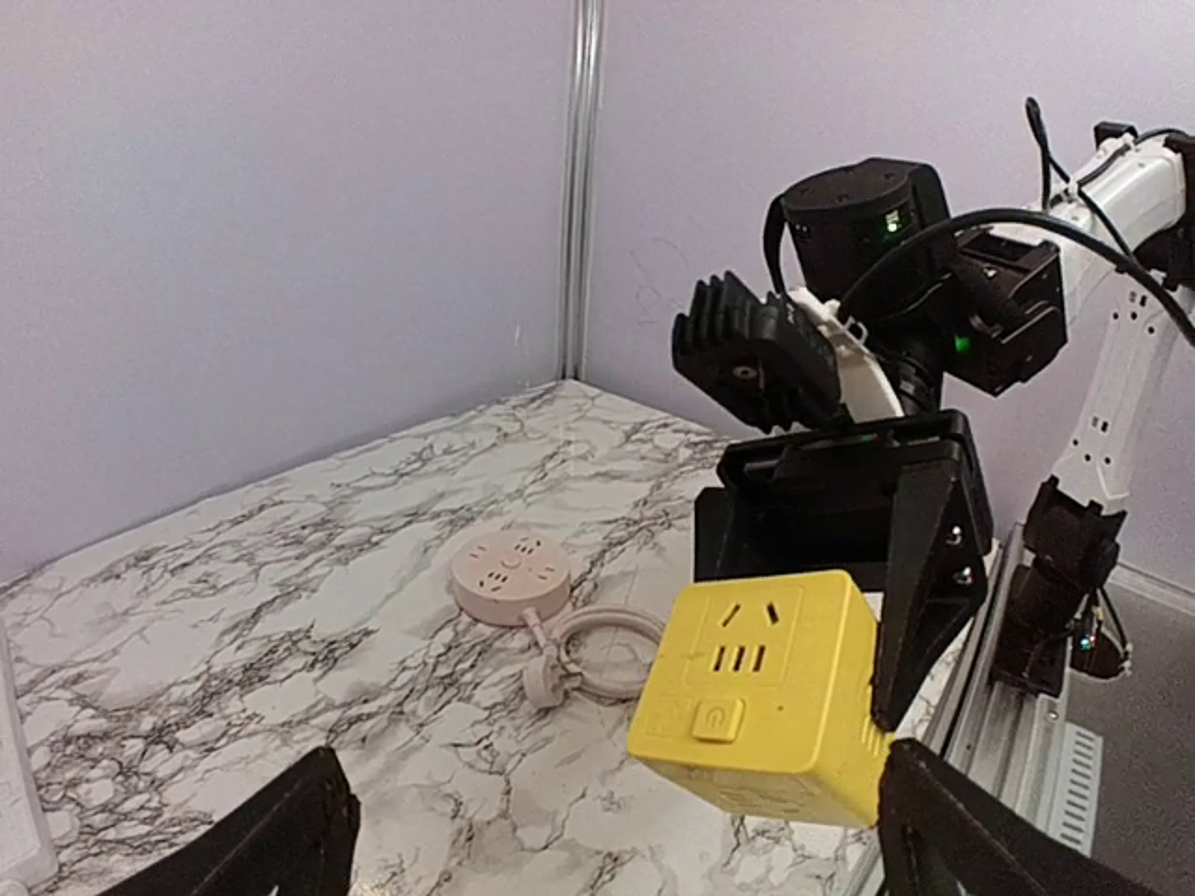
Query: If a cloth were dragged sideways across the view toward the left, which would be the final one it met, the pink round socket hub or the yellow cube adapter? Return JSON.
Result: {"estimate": "the pink round socket hub"}
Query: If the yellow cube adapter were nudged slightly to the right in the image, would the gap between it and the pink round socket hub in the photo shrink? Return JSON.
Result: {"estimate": "no"}
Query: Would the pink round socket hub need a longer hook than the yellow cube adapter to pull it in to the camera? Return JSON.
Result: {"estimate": "yes"}
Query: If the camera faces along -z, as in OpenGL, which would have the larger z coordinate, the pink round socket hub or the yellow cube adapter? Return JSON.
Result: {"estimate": "the yellow cube adapter"}
